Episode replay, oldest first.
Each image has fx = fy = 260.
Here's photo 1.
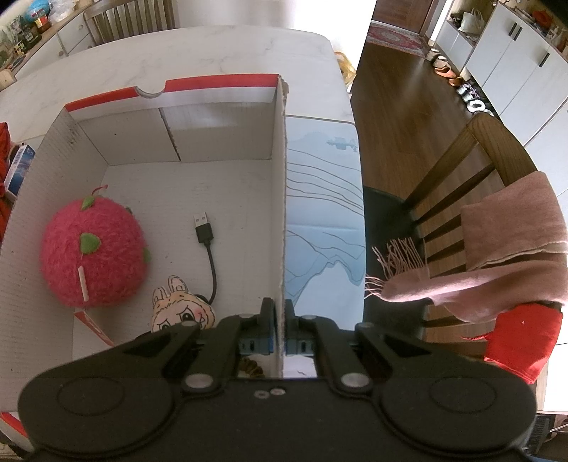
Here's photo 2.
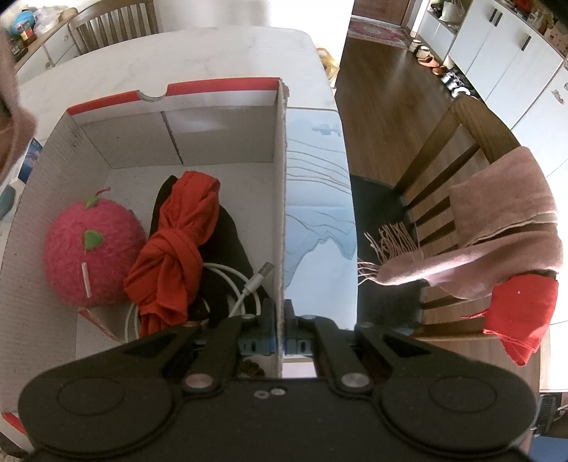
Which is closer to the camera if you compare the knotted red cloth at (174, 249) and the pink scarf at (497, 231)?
the knotted red cloth

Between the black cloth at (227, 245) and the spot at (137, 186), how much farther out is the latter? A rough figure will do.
35mm

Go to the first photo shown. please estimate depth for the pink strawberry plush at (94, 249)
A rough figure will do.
145mm

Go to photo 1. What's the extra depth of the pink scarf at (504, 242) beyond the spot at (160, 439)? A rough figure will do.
271mm

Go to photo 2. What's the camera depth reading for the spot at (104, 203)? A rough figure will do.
177mm

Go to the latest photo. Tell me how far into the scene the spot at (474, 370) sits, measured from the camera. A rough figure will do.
49mm

